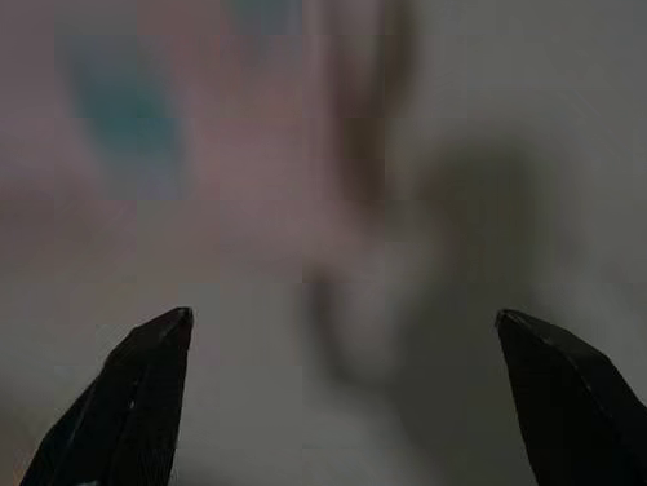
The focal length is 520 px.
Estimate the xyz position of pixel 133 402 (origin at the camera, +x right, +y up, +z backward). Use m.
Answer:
(-0.027, -0.023, -0.073)

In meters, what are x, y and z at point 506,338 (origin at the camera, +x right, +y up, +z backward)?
(0.047, -0.024, -0.134)

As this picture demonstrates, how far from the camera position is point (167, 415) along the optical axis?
8.7cm

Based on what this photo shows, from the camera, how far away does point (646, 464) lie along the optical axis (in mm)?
68

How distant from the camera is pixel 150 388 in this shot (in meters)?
0.08

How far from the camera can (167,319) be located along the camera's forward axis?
98mm

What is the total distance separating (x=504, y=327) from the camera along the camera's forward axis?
0.454ft

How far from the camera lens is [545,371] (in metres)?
0.09

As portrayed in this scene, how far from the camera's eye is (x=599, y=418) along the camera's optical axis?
7.5 centimetres

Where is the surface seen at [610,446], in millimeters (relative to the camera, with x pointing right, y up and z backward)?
(40, -28, -73)

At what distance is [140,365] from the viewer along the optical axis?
8.1 centimetres

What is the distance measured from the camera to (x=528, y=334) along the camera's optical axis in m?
0.11
